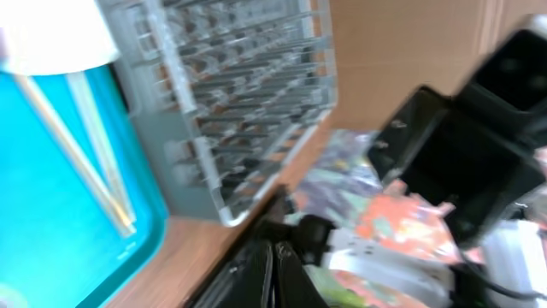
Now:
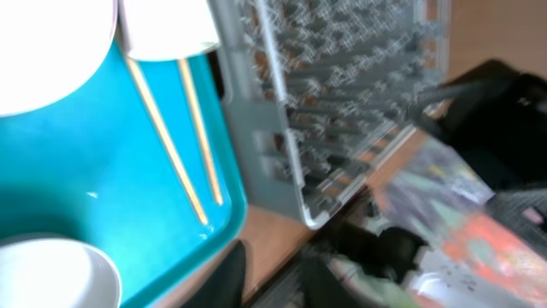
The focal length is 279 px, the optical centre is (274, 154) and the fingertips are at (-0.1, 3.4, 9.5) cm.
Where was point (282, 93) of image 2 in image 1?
[189, 103]
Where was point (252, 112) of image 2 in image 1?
[161, 123]
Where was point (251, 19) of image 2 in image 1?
[151, 36]
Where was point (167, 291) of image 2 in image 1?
out of view
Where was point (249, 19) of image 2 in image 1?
[148, 37]
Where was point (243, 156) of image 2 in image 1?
[158, 168]
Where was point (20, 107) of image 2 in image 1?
out of view
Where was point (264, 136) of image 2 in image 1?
[176, 146]
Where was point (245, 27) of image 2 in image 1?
[145, 45]
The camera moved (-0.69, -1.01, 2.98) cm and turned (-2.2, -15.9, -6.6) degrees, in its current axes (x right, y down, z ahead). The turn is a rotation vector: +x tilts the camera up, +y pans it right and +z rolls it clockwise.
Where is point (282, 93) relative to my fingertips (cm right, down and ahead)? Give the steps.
Match in image 1: (189, 103)
Lens distortion: small
With the camera's turn undone = (189, 103) rotated by (2.2, 15.9, 6.6) degrees = (275, 89)
Parallax in x = 275 - 282 = -7 px, too small to triangulate
Depth ≈ 25.9 cm
Right of the camera = (x - centre x) × depth / focal length = (282 - 274) × 25.9 / 279 = 0.7 cm
Down from the camera = (y - centre y) × depth / focal length = (93 - 154) × 25.9 / 279 = -5.7 cm
From the fingertips = (right, down, depth) - fingertips = (0.7, -5.7, 25.9) - (-0.1, 3.4, 9.5) = (0.8, -9.1, 16.4) cm
If I closed now, would that point be between the fingertips? no
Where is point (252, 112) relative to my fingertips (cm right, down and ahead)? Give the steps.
Match in image 1: (161, 123)
Lens distortion: small
With the camera's turn undone = (161, 123) rotated by (2.2, 15.9, 6.6) degrees = (248, 107)
Parallax in y = 107 - 112 = -5 px, too small to triangulate
Depth ≈ 29.1 cm
Right of the camera = (x - centre x) × depth / focal length = (252 - 274) × 29.1 / 279 = -2.3 cm
Down from the camera = (y - centre y) × depth / focal length = (112 - 154) × 29.1 / 279 = -4.4 cm
From the fingertips = (right, down, depth) - fingertips = (-2.3, -4.4, 29.1) - (-0.1, 3.4, 9.5) = (-2.2, -7.8, 19.6) cm
If I closed now, would that point be between the fingertips? no
